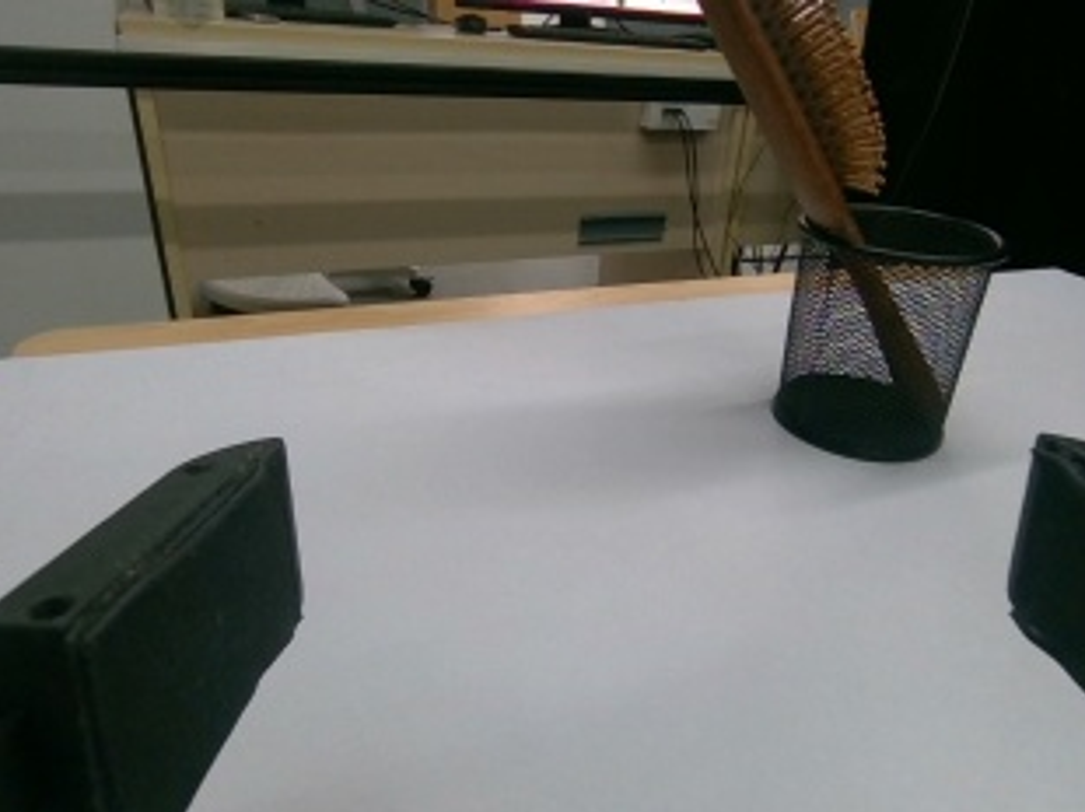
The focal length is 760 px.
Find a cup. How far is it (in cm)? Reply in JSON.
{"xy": [939, 267], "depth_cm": 30.5}
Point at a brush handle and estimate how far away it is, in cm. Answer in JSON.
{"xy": [789, 110], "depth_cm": 29.1}
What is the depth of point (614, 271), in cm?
190.9
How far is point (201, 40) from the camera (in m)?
1.171
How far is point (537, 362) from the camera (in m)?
0.421
